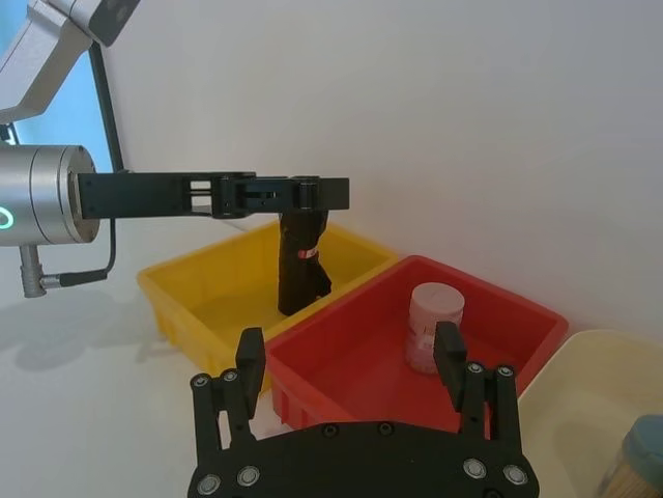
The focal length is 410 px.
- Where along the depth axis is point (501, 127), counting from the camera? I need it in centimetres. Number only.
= 38.7
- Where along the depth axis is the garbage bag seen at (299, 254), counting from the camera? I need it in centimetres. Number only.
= 43.6
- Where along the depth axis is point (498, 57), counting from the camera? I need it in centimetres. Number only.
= 36.7
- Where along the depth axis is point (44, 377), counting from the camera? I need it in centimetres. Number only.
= 38.8
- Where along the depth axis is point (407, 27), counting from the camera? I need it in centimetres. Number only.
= 40.8
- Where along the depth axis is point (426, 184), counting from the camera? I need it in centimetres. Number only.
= 46.0
